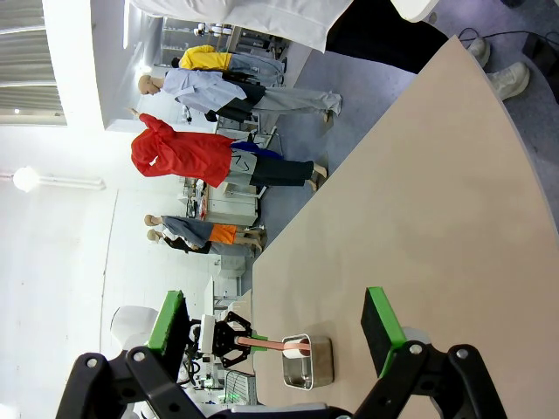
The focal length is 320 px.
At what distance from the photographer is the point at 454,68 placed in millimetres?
385

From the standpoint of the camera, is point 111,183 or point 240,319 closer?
point 240,319

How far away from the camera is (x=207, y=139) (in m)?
2.553

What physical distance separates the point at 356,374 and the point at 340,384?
68 mm

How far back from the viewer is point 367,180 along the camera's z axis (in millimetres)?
597

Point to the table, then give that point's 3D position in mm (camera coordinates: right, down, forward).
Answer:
(419,192), at (213, -33, 454)

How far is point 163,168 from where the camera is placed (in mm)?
2470

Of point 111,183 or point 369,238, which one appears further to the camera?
point 111,183

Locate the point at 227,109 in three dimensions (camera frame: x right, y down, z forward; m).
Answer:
(-0.389, -0.757, 2.192)

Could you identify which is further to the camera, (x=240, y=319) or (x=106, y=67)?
(x=106, y=67)

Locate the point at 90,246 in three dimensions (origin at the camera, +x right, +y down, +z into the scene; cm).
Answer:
(-304.6, 52.4, 440.9)

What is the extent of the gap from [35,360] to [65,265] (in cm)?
166.6

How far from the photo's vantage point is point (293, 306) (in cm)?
87.6

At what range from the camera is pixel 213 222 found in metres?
4.737

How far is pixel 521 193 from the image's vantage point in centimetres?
28.3

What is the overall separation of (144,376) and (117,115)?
182.91 inches

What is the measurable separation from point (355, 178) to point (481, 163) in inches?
12.48

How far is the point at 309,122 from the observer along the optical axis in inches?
121.56
